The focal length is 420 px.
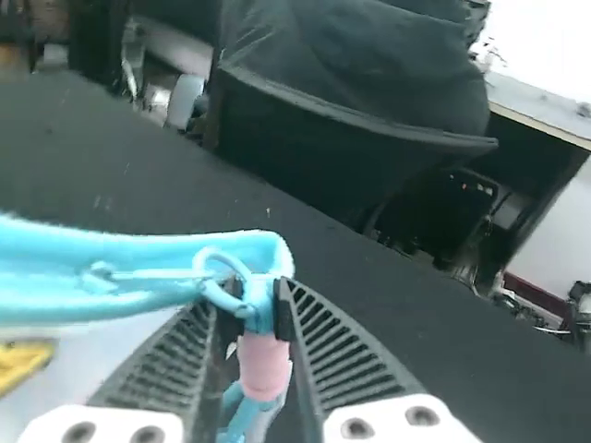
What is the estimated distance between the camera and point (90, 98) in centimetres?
62.4

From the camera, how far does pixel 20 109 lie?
56.3cm

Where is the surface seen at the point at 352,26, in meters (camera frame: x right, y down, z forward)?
(0.084, -0.257, 0.569)

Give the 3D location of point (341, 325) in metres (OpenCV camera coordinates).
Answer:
(0.013, 0.027, 0.105)

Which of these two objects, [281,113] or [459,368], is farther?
[281,113]

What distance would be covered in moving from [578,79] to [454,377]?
1.461 meters

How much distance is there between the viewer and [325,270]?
425 mm

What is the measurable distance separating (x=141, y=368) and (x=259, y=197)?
0.422 metres

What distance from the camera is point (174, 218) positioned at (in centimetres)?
44.6

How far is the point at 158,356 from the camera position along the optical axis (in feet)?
0.302

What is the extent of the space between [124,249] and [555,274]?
1744mm

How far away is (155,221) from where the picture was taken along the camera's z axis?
0.437m

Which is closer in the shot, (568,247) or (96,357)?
(96,357)

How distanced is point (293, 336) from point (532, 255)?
170.2cm

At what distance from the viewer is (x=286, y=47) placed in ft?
1.990

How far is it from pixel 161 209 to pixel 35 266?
0.351 m

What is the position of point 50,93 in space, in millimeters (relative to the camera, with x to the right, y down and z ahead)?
(-351, -179, 615)

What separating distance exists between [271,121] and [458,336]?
37.8 cm

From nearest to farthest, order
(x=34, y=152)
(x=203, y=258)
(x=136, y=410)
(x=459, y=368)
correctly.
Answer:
(x=136, y=410) < (x=203, y=258) < (x=459, y=368) < (x=34, y=152)

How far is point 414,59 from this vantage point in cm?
56.7

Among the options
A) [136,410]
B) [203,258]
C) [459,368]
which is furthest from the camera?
[459,368]

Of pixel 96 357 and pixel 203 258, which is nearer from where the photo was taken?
pixel 203 258

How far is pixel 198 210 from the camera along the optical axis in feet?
1.519
